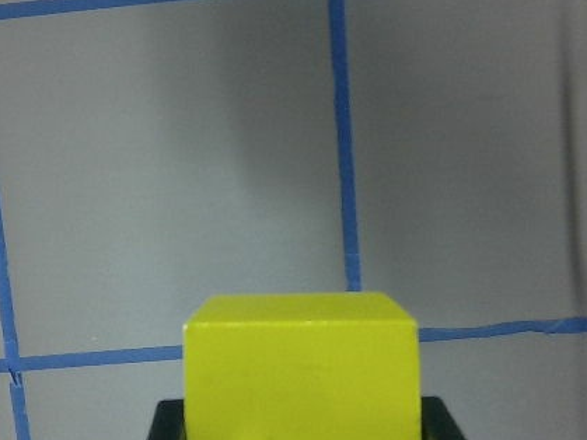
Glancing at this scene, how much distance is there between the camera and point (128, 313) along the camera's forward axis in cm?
44.0

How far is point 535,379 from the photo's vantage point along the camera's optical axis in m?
0.456

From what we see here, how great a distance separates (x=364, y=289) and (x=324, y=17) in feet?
0.594

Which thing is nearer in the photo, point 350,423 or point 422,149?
point 350,423

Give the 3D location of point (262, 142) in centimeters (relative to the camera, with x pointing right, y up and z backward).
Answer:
(-2.0, 5.1, -42.6)

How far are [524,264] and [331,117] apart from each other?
16.1 cm

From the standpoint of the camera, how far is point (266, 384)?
0.137 metres

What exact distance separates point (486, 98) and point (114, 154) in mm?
246

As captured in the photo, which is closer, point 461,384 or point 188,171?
point 188,171

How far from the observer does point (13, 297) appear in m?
0.436

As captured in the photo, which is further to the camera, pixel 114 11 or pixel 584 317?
pixel 584 317

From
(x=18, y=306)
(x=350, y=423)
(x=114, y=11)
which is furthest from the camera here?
(x=18, y=306)

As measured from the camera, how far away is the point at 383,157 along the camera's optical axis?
0.430 metres

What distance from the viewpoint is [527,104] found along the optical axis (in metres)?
0.429

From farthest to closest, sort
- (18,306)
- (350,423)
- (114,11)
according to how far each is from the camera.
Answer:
(18,306) → (114,11) → (350,423)

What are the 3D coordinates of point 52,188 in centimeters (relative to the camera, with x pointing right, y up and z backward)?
(-16.2, 2.1, -42.5)

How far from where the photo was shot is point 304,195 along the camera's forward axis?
432 millimetres

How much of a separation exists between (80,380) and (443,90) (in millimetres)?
314

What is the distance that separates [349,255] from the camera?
0.439 m

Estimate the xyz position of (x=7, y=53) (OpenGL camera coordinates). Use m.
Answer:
(-0.187, 0.109, -0.411)

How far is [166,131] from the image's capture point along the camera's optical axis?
1.387 ft

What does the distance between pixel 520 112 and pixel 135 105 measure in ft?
0.821

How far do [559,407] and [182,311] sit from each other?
0.264 meters
